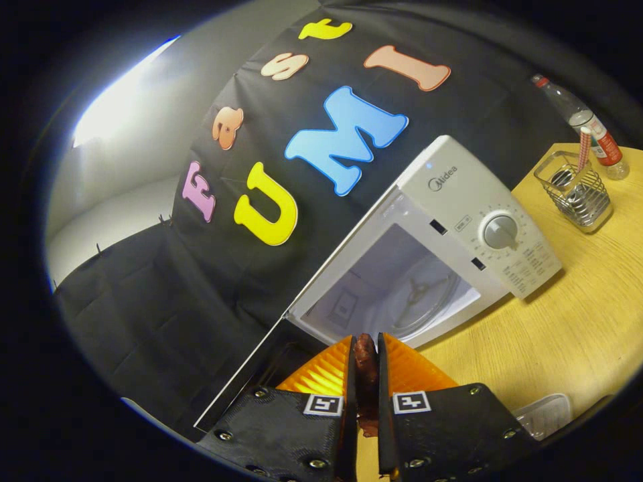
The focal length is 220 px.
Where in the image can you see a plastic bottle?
(585,127)

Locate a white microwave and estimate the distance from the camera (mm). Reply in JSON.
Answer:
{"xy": [468, 201], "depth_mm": 165}

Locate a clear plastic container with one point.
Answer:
(546, 415)

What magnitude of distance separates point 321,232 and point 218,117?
87.5cm

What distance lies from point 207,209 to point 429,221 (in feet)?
3.592

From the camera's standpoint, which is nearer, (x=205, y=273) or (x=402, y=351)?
(x=402, y=351)

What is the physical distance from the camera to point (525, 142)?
1.171 feet

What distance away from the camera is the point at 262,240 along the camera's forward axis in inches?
34.95

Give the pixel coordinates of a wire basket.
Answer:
(575,190)

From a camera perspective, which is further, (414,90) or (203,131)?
(203,131)

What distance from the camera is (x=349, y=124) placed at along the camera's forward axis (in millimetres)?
590

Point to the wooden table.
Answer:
(602,320)

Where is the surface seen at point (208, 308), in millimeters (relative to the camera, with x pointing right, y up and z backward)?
(-594, -372, -968)

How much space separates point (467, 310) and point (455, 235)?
0.147 metres

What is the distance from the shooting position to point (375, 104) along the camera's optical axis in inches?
20.97

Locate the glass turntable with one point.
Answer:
(424, 302)

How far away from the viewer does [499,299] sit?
21.2 centimetres

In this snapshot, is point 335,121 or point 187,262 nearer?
point 335,121

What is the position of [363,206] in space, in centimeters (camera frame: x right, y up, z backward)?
(12.5, 12.2, -65.5)

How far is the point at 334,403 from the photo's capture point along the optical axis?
2.32 inches

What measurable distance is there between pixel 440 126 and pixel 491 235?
0.509 metres

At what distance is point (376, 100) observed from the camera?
1.731ft

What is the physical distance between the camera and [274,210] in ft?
2.673
